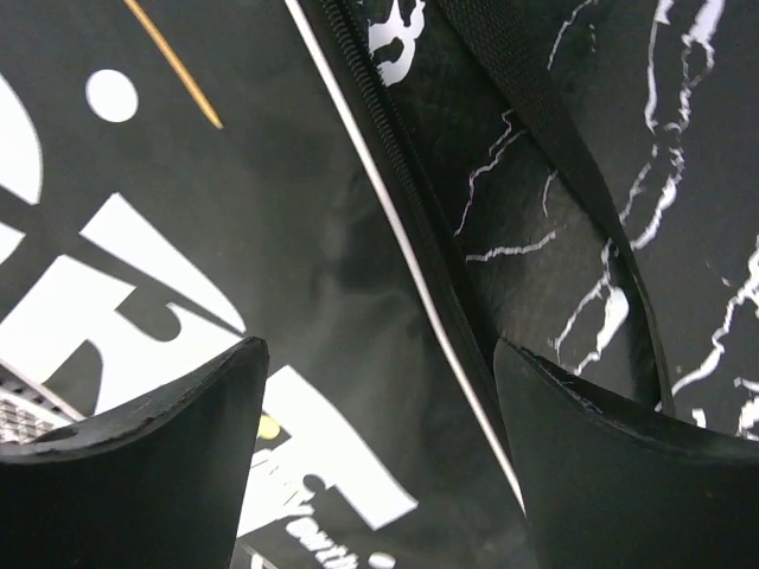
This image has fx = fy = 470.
Counting only the direction the gripper points, the black webbing strap is ahead of the jaw tips by 6 cm.
